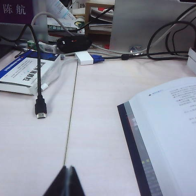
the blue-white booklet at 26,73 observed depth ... 15.9 inches
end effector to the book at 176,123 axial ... 6.0 inches
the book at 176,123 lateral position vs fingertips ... Right: 5.4 inches
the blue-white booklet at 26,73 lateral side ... Left
